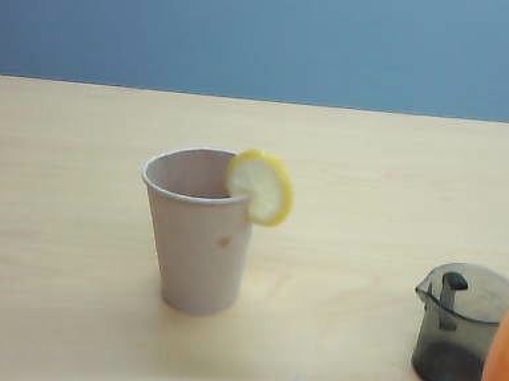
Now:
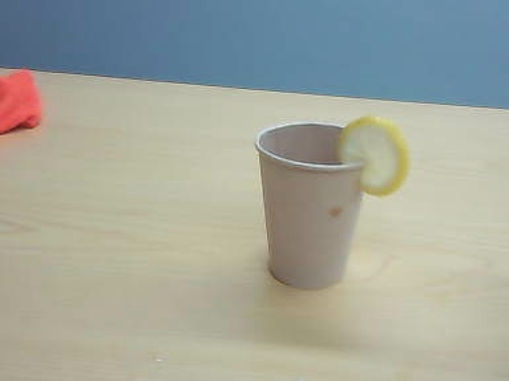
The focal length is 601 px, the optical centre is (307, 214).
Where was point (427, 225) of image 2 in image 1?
[323, 240]
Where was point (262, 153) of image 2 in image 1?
[150, 186]
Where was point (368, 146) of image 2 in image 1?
[254, 179]
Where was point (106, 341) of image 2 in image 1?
out of view
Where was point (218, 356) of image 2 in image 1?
out of view
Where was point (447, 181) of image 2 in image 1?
[346, 192]
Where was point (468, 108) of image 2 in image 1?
[373, 112]
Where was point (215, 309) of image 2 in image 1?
[103, 341]
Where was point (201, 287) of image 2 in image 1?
[89, 317]
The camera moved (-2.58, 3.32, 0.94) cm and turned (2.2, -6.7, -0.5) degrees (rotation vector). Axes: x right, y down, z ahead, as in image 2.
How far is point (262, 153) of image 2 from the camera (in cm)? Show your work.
Match in image 1: (150, 186)
Lens distortion: small
Without the rotation = (150, 186) rotated by (-2.2, 6.7, 0.5) degrees = (223, 208)
Disparity in y = 208 - 153 = 55 px
Pixels from centre = 208 - 214 = -6 px
Depth = (focal length * move down - pixels from centre * move ahead) / disparity = (601 * 3.32 - (-6) * 0.94) / 55 = (1995.32 - (-5.64)) / 55 = 2000.96 / 55 = 36.4 cm
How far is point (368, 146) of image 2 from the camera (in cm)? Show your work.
Match in image 1: (254, 179)
Lens distortion: small
Without the rotation = (254, 179) rotated by (-2.2, 6.7, 0.5) degrees = (325, 202)
Disparity in y = 202 - 146 = 56 px
Pixels from centre = 202 - 214 = -12 px
Depth = (focal length * move down - pixels from centre * move ahead) / disparity = (601 * 3.32 - (-12) * 0.94) / 56 = (1995.32 - (-11.28)) / 56 = 2006.6 / 56 = 35.8 cm
